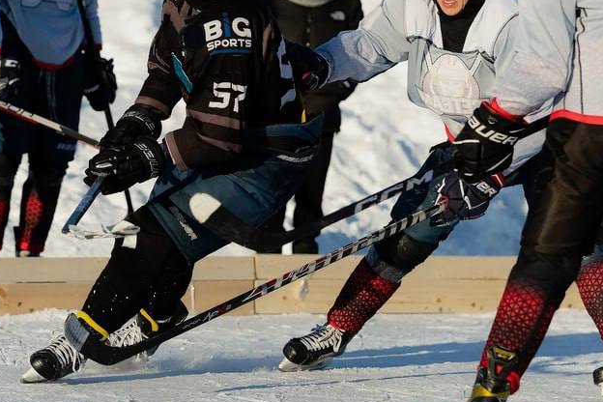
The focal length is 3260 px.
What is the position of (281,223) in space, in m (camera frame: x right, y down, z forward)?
(-0.07, 0.08, 11.84)

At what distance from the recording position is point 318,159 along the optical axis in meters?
14.3

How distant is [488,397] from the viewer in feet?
23.0

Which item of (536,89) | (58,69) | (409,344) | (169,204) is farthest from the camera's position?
(58,69)

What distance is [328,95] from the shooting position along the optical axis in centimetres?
1422

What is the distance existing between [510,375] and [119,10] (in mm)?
14381

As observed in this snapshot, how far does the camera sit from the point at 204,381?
348 inches

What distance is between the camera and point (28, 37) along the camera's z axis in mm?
12513

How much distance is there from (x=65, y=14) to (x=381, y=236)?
4.30m

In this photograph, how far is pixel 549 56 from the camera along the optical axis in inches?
272

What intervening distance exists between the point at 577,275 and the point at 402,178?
391 inches

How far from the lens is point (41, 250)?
12799mm

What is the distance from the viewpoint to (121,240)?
347 inches

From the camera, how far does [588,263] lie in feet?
29.6

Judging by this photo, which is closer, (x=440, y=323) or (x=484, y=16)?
(x=484, y=16)

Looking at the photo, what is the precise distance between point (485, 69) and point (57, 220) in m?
6.71

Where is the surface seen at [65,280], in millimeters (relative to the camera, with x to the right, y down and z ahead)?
(-814, 275, 11235)

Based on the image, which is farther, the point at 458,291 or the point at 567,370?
the point at 458,291

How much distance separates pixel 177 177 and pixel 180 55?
1.10ft

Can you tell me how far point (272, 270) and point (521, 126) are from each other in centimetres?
466

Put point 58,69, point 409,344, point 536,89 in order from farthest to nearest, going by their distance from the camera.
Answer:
point 58,69 → point 409,344 → point 536,89

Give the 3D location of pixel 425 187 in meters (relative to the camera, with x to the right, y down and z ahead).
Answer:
(0.35, -0.04, 9.31)

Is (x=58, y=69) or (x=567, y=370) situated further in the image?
(x=58, y=69)
